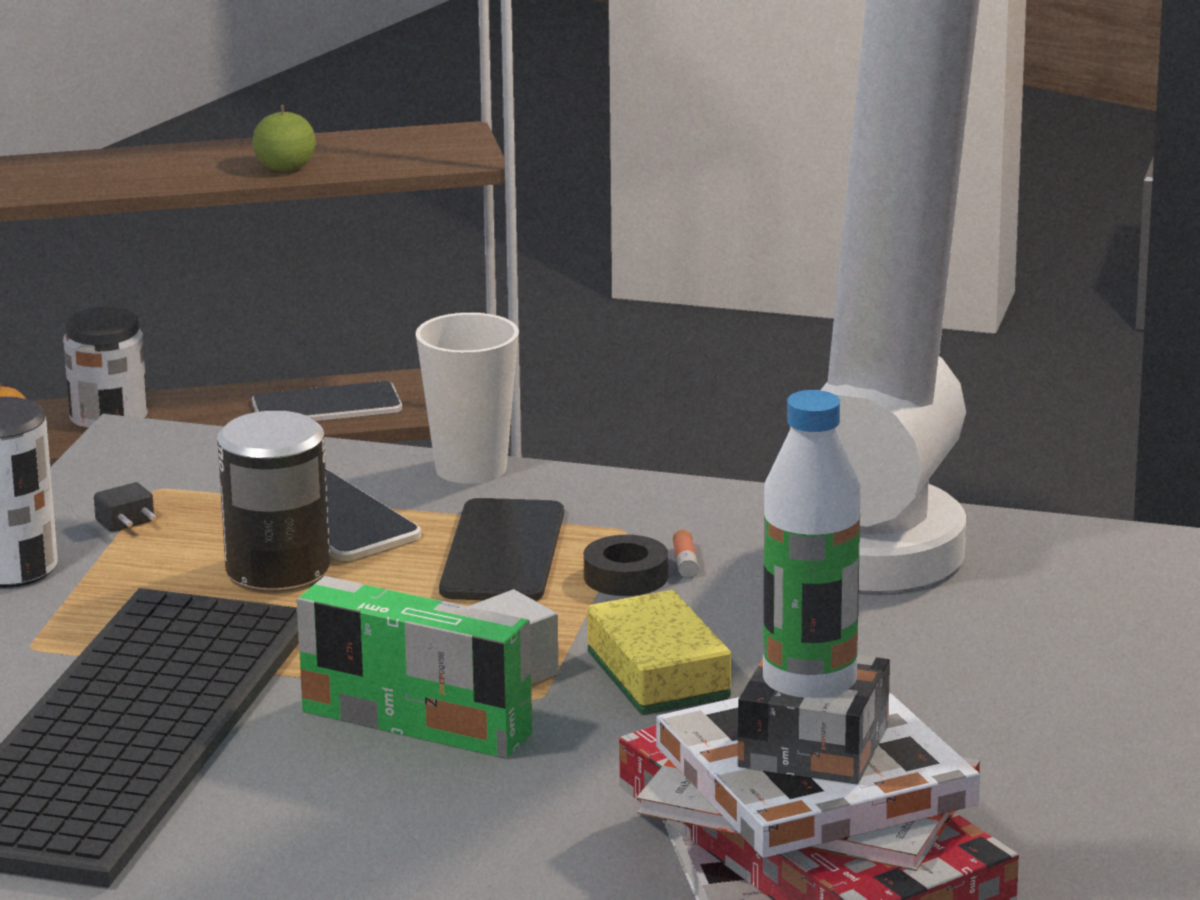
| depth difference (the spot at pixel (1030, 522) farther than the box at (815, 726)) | 53 cm |
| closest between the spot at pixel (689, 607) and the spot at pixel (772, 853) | the spot at pixel (772, 853) |
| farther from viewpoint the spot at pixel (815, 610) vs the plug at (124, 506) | the plug at (124, 506) |
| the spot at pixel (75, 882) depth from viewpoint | 219 cm |
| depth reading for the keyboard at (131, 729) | 233 cm |
